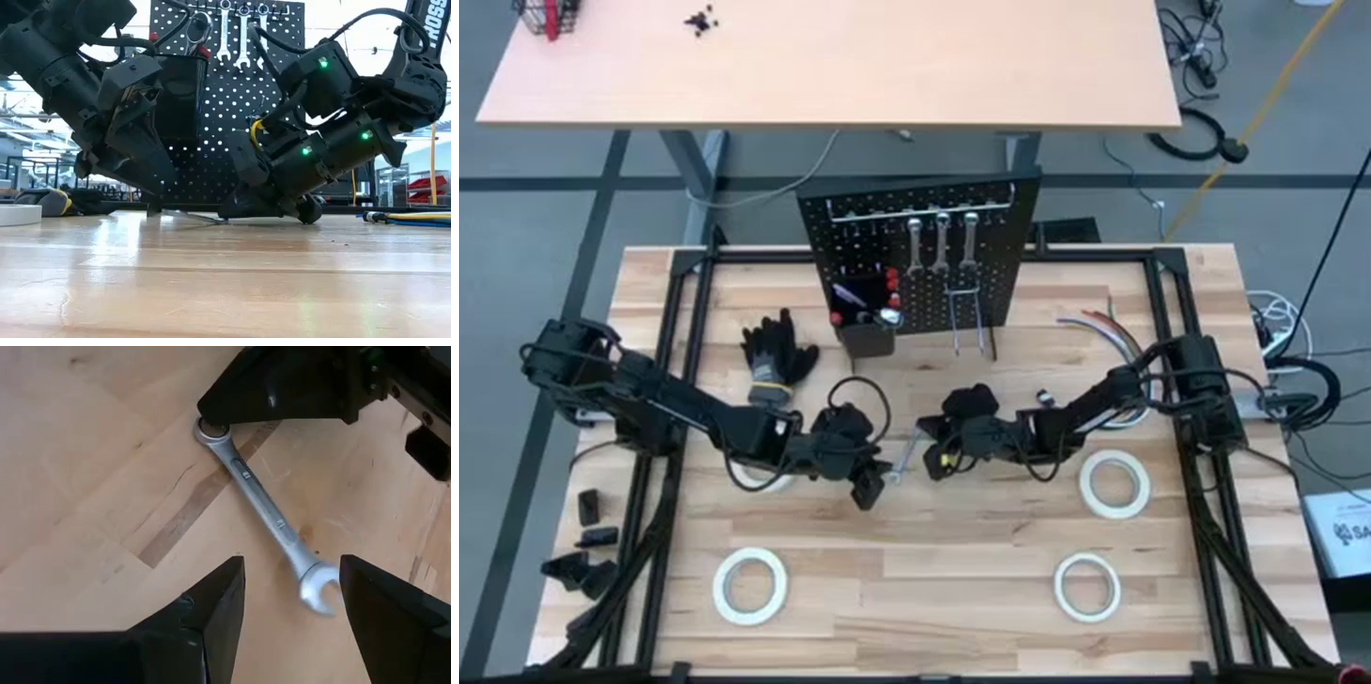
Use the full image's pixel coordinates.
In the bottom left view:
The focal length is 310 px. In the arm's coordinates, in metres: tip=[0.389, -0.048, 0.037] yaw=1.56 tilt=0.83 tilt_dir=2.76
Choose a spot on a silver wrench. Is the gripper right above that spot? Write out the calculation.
Silver wrench: pixel (267, 514)
Spot straight below the gripper: (253, 591)
Offset right in the image ≈ 0.005 m
Offset up in the image ≈ 0.038 m
Image right, in the arm's axes = (cos(yaw), sin(yaw)) = (cos(1.56), sin(1.56)) = (0.011, 1.000)
Image up, in the arm's axes = (-sin(yaw), cos(yaw)) = (-1.000, 0.011)
Move = offset right × image right + offset up × image up = 0.005 × (0.011, 1.000) + 0.038 × (-1.000, 0.011) = (-0.038, 0.005) m
New position = tip + move = (0.389, -0.048) + (-0.038, 0.005) = (0.351, -0.043) m
Distance to move = √((-0.038)² + 0.005²) = 0.038 m
Lined up (within 0.02 m)? 0.038 ≥ 0.02, so no
